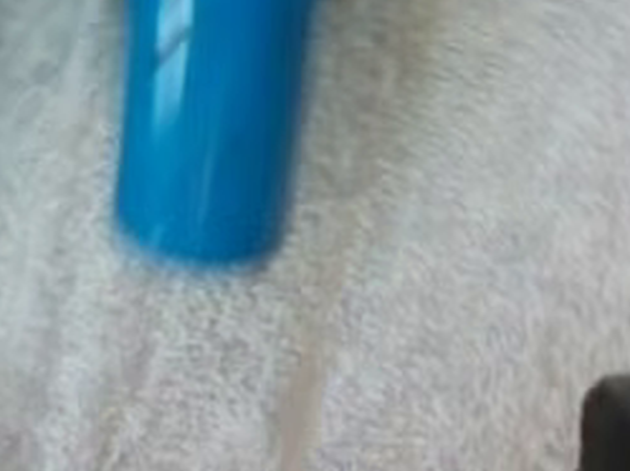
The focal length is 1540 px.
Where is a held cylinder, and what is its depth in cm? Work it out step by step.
Location: (213, 64)
Edge pixels: (126, 46), (305, 64)
Apparent span = sqrt((305 - 126)^2 + (64 - 46)^2) = 180 px
Physical span ≈ 1.6 cm
Distance = focal length * physical span / apparent span = 1540 * 1.6 / 180 = 13.7 cm
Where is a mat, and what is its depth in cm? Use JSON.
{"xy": [595, 54], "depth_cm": 31.4}
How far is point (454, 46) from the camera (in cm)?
32.2
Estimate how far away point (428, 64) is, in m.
0.323
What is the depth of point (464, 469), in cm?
30.4
